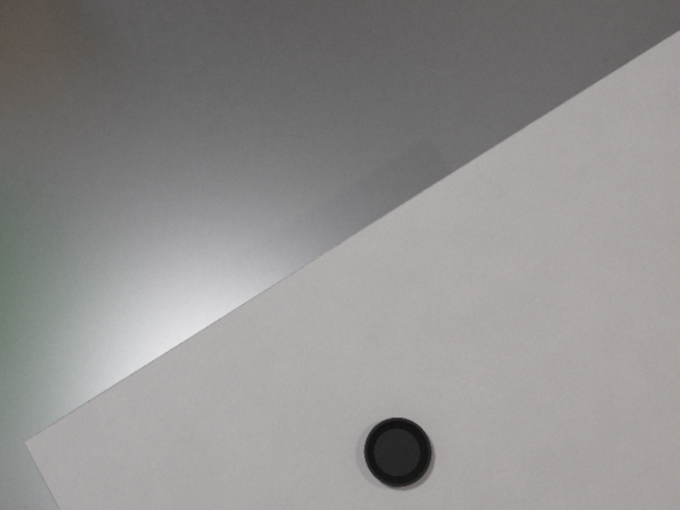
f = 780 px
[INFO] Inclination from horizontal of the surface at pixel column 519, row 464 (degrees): 0
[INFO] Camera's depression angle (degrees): 73
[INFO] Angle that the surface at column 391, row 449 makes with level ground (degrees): 0
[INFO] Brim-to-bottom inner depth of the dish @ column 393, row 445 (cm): 1
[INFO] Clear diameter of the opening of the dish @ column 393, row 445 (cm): 6
